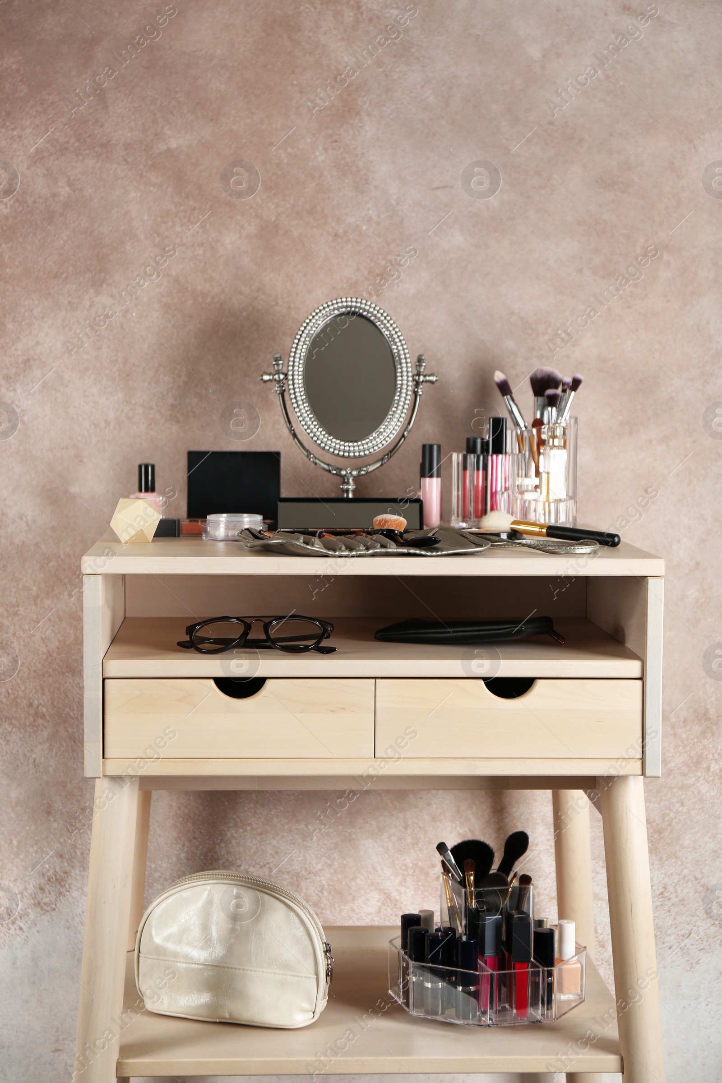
Measured along its longest side, the larger of the black leather pouch and the black eyeglasses is the black leather pouch.
From the lens, the cream cosmetic bag is about 104.6 cm away.
The object referred to as the clear acrylic brush holder seen at [495, 966] is roughly 17.8 cm long.
For the mirror glass, the width is 9.3 cm.
